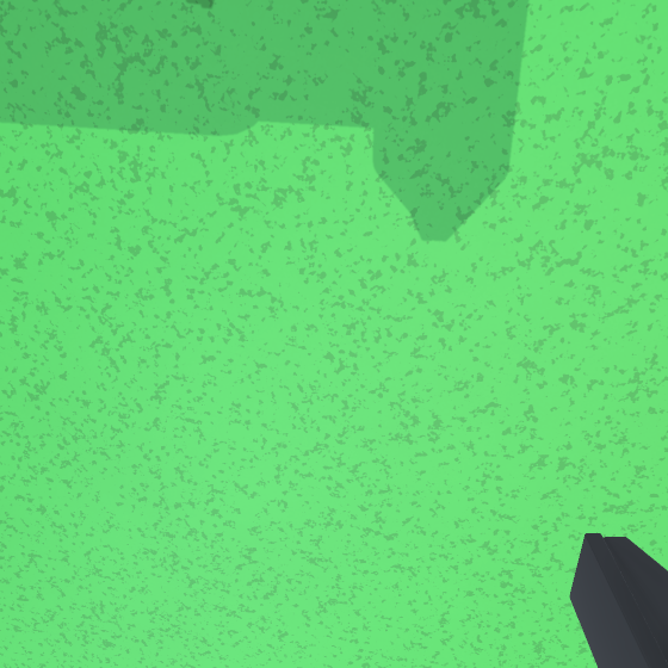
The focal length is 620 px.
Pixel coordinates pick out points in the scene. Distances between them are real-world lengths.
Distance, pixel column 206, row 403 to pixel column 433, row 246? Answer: Approximately 8.0 cm.
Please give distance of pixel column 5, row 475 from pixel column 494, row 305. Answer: Straight line: 16.3 cm.
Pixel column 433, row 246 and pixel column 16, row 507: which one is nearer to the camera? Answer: That's pixel column 433, row 246.
